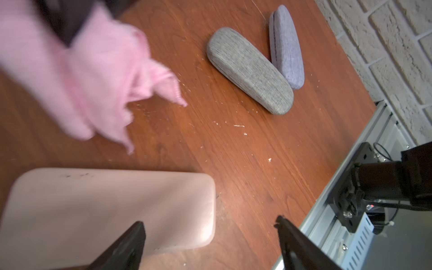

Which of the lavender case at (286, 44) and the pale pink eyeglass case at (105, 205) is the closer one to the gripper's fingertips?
the pale pink eyeglass case
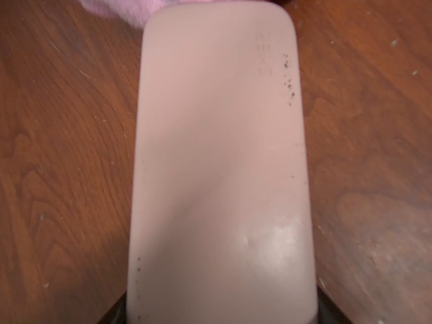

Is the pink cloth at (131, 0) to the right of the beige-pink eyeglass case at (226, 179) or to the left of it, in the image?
left
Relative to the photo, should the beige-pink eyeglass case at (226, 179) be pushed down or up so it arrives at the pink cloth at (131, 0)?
up
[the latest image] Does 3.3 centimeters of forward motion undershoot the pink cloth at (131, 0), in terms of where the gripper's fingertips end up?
yep
